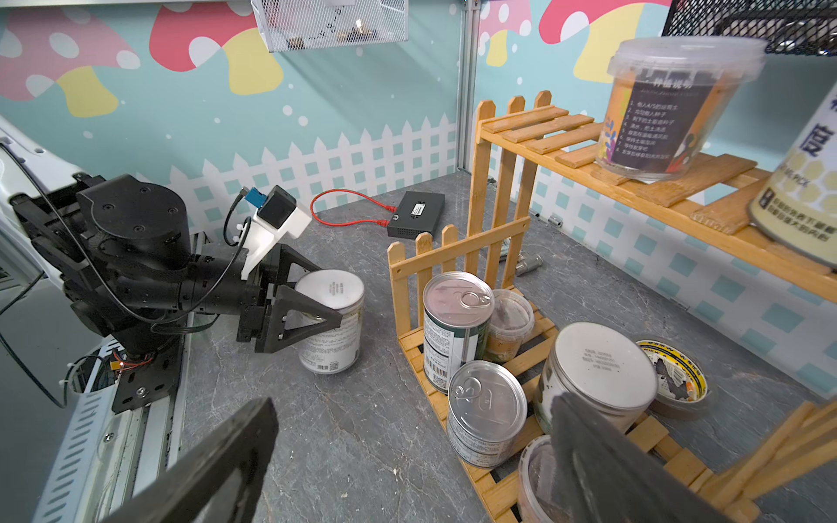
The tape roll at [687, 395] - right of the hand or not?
Yes.
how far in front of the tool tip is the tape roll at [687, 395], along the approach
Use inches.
7.4 inches.
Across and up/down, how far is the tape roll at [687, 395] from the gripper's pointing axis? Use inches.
13.2 inches right / 8.5 inches down.
